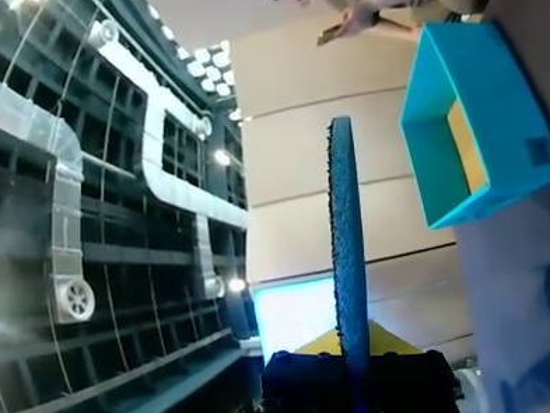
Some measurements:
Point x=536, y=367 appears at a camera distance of 0.352 m.
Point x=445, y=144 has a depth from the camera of 0.655 m.
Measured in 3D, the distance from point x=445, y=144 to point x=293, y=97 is 1.972 m.
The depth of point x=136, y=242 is 5.280 m.
